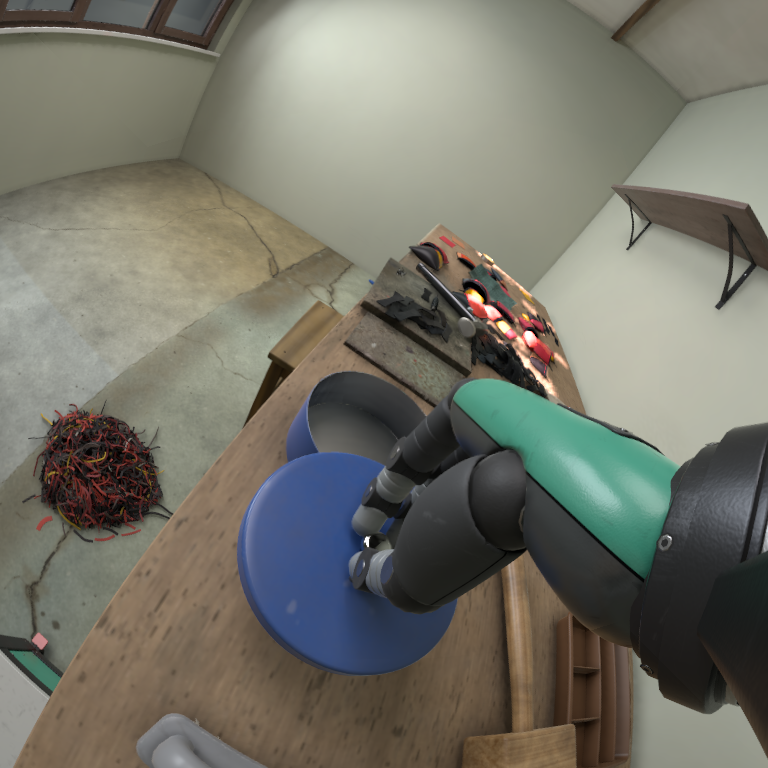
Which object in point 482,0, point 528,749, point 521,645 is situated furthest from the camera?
point 482,0

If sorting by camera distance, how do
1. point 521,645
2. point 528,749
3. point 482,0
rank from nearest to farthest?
point 528,749
point 521,645
point 482,0

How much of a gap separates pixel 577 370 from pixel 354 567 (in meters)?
1.265

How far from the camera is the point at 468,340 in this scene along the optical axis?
715mm

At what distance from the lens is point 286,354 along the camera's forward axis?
818 millimetres

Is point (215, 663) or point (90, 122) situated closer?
point (215, 663)

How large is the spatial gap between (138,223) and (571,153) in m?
2.557

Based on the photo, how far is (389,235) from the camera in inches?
88.59

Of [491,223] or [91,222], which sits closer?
[91,222]

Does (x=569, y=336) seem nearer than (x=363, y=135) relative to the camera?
Yes

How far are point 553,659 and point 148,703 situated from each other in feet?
1.439

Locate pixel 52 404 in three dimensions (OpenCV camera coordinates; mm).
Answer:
(-997, 62, 719)

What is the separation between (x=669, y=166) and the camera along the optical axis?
1.137 metres

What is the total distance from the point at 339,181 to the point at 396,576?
249.5cm

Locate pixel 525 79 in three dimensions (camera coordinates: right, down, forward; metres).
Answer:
(0.860, -1.851, 1.436)

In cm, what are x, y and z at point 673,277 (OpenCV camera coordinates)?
(98.8, -36.3, 87.0)

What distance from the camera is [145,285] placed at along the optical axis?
4.011 ft

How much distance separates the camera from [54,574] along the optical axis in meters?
0.479

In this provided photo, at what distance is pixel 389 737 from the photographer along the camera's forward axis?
18.5cm

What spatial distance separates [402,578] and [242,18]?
3.327 m

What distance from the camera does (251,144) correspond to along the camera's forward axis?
6.789 ft

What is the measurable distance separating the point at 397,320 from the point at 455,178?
6.023 feet

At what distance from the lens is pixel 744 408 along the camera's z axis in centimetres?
45.4
